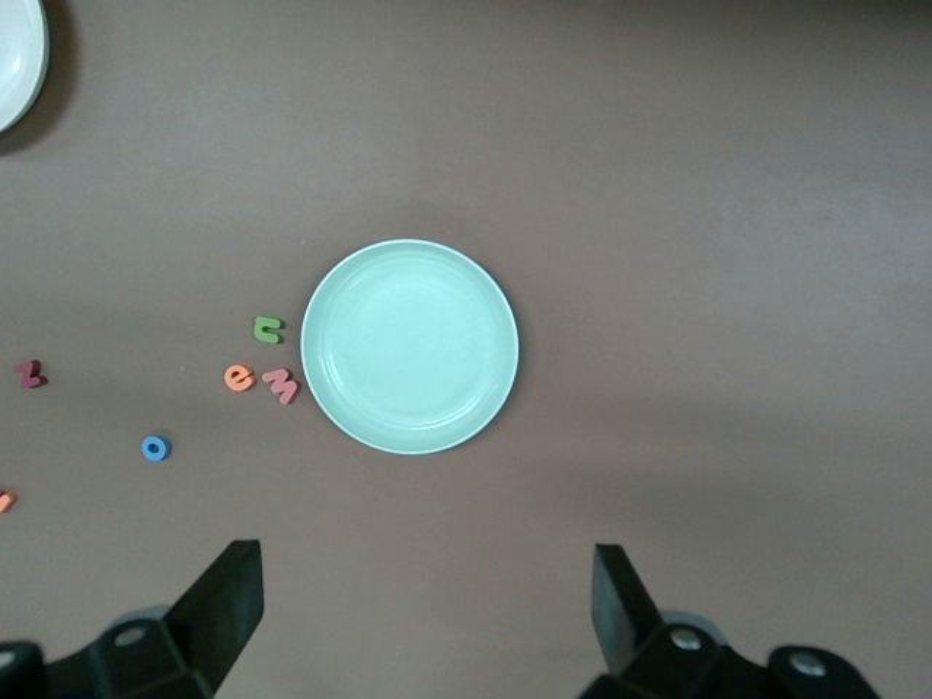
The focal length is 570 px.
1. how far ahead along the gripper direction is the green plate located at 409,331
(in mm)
373 millimeters.
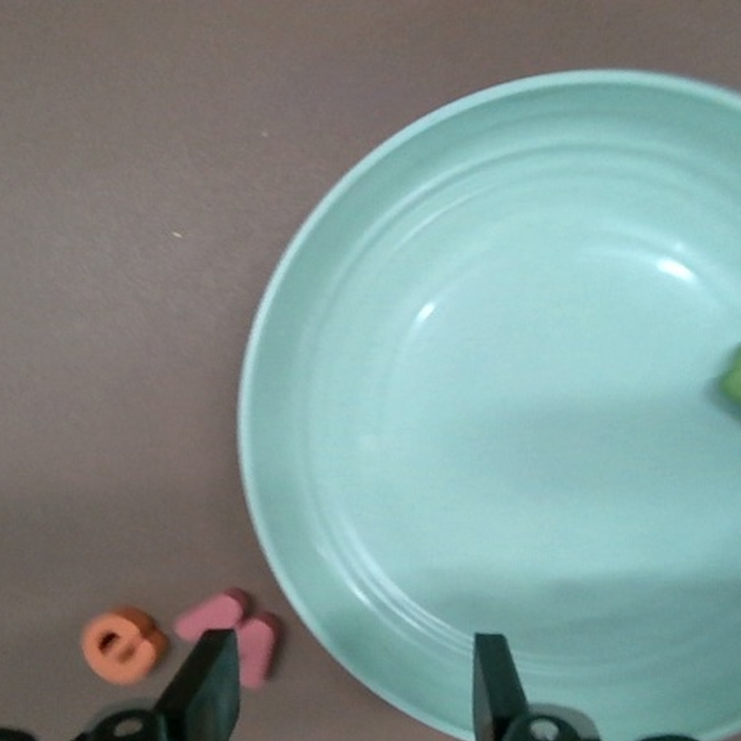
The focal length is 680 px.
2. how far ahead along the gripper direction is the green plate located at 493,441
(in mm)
56 millimeters.
